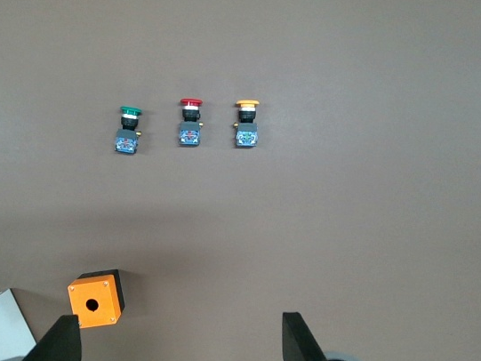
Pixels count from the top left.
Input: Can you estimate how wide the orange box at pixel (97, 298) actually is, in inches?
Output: About 3.4 inches
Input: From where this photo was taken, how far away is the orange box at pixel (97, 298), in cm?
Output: About 58.1 centimeters
